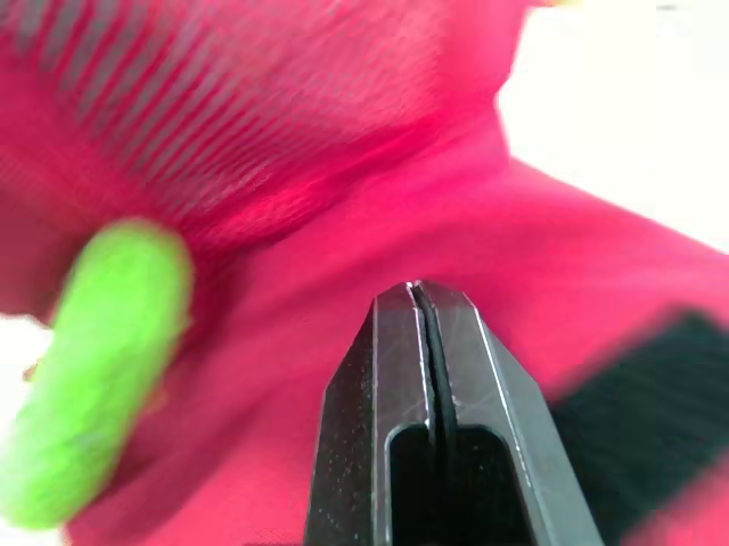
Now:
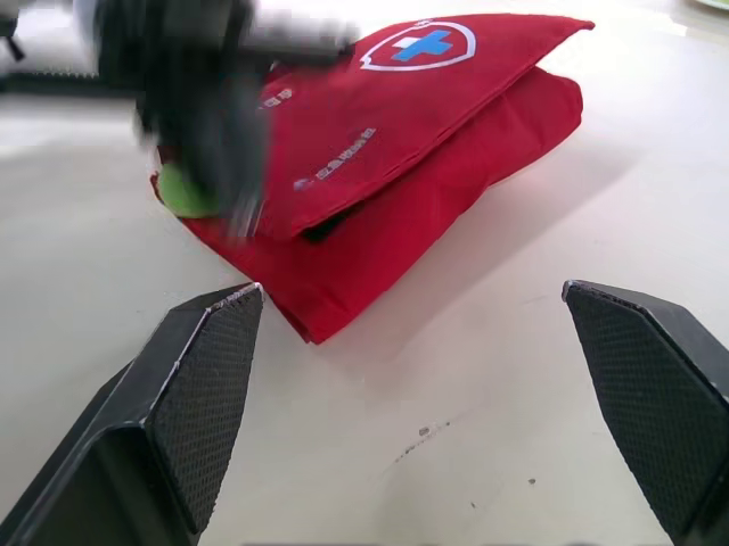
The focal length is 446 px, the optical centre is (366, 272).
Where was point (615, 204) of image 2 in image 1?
out of view
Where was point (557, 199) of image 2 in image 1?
out of view
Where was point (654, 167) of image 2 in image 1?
out of view
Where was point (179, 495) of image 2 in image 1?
on the gripper
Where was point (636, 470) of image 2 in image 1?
on the gripper
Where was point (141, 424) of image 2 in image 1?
on the gripper
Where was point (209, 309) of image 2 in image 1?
on the gripper
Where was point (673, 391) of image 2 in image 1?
on the gripper
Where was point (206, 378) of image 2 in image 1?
on the gripper
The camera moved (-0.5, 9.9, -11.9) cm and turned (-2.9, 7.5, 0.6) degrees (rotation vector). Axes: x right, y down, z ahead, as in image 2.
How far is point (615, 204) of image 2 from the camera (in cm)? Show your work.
In image 1: out of view, so can't triangulate
Depth by eye ≈ 22.5 cm
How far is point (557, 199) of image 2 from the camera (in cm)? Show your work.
In image 1: out of view, so can't triangulate
Depth by eye ≈ 23.1 cm
